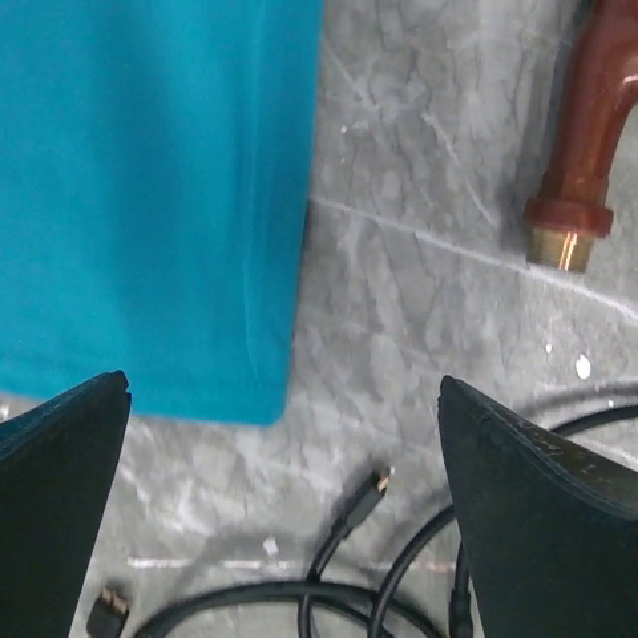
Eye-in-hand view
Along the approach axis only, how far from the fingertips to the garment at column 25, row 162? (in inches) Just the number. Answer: 3.7
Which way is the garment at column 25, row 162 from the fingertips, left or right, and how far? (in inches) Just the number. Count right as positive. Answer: -3.8
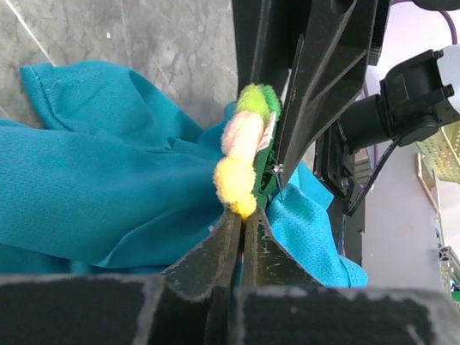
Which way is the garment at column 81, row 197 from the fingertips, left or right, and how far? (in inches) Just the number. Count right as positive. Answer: -2.7
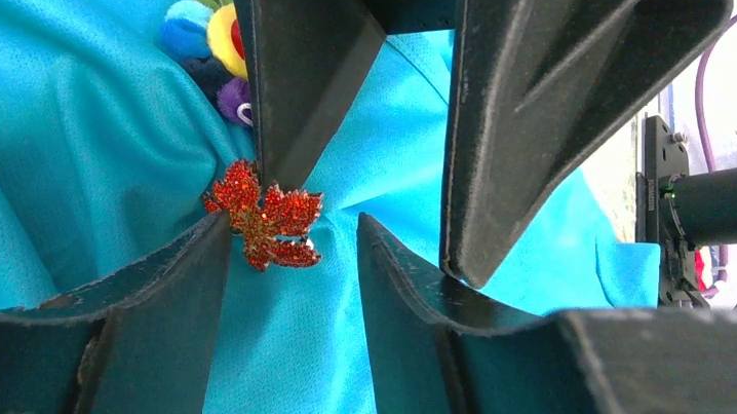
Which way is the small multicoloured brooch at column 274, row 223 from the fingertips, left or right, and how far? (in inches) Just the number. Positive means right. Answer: -0.2
